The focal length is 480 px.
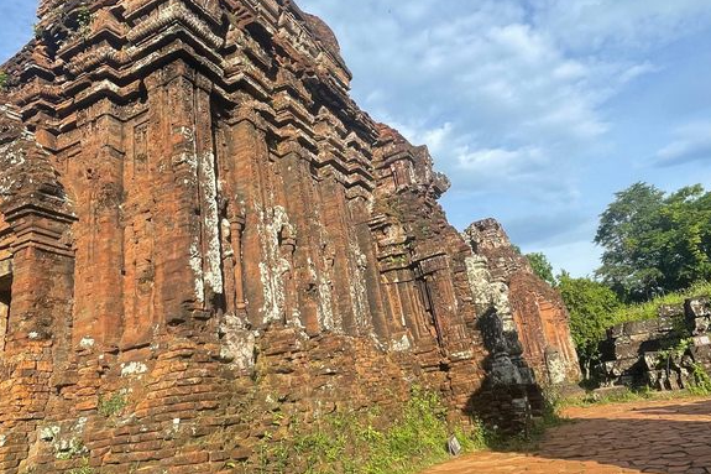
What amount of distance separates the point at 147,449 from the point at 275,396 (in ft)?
5.69

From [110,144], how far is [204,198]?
201cm

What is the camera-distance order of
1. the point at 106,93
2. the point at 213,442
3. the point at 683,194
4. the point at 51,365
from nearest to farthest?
the point at 213,442 → the point at 51,365 → the point at 106,93 → the point at 683,194

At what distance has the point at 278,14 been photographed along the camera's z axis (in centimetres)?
1276

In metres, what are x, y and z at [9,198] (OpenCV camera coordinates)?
(-5.02, -0.55, 6.93)

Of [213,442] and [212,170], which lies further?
[212,170]

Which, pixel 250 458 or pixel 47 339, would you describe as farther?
pixel 47 339

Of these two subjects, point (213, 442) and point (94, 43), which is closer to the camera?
point (213, 442)

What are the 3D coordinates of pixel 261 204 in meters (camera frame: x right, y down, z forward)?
(-1.55, -0.53, 7.93)

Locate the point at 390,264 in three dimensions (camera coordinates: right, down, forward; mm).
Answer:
(845, 668, 11654)

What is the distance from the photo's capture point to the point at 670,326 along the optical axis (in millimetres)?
15373

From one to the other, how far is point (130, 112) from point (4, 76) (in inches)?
149

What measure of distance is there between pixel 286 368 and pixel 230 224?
242cm

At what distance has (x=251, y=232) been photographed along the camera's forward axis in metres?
7.71

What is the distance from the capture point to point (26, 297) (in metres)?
6.24

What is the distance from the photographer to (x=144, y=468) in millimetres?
4644

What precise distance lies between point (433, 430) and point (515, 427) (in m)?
1.53

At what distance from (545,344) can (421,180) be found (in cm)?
1025

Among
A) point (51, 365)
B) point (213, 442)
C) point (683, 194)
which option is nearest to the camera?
point (213, 442)

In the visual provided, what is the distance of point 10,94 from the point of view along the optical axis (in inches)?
351

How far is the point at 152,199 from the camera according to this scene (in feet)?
22.0

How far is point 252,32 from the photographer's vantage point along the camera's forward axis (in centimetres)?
958

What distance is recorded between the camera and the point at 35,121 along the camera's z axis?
831cm
